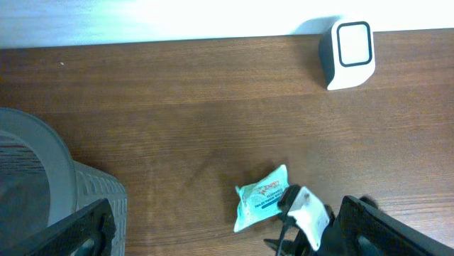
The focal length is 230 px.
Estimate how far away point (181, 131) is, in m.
0.47
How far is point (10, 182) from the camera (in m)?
0.42
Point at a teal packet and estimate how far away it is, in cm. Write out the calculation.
Pixel: (260, 194)
Endpoints: (253, 184), (268, 217)
Apparent size = √((268 − 253)² + (217 − 184)²) = 36 px
True size ≈ 6.6 cm
Distance = focal length × true size ÷ apparent size = 230 × 6.6 ÷ 36 = 42.2 cm
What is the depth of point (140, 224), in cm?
42.7
